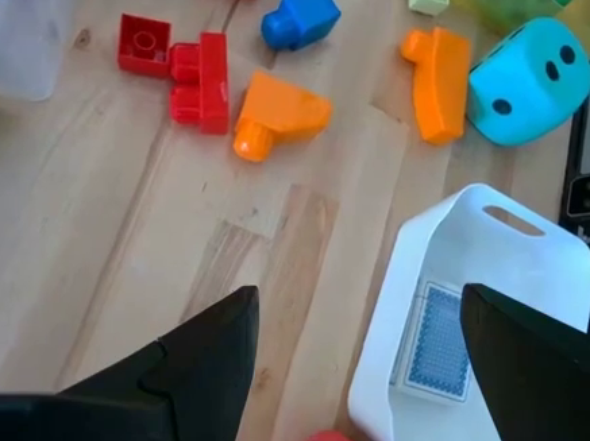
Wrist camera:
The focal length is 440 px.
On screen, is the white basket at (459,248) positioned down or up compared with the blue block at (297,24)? down
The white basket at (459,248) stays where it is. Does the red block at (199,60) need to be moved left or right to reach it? right
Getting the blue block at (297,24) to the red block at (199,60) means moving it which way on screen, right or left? left
